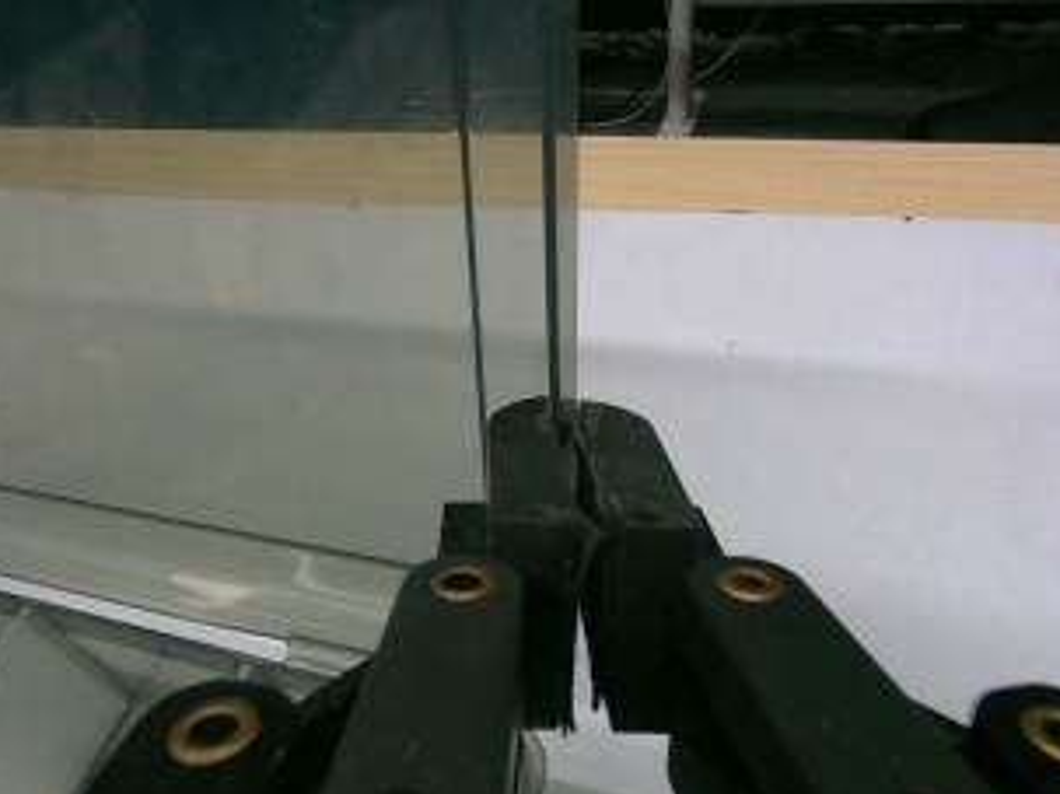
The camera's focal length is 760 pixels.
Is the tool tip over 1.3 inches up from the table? Yes
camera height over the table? 6 inches
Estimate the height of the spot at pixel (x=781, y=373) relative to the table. 0 inches
